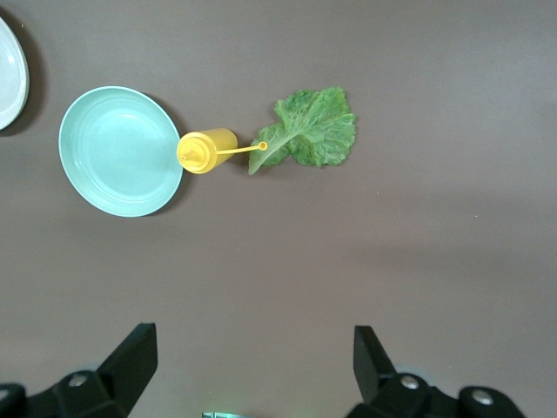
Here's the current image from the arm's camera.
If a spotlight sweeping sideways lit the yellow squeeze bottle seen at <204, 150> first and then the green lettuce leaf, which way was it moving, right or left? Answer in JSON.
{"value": "right"}
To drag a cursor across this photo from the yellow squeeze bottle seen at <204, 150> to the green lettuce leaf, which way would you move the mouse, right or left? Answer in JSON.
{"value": "right"}
